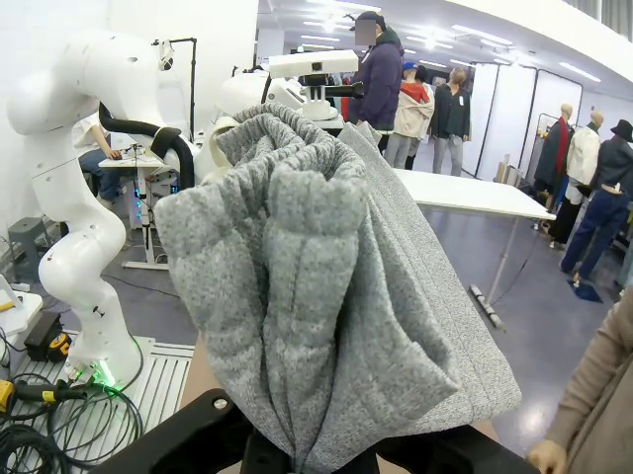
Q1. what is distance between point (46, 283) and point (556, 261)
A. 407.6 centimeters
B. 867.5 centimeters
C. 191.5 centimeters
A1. A

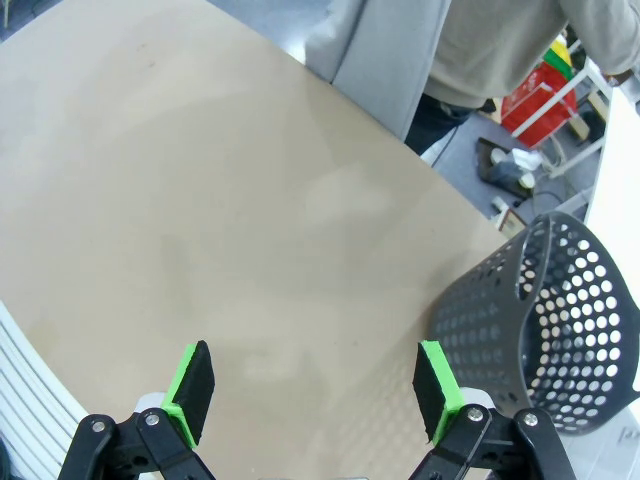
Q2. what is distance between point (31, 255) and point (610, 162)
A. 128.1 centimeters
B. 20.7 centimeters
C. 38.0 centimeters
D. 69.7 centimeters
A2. A

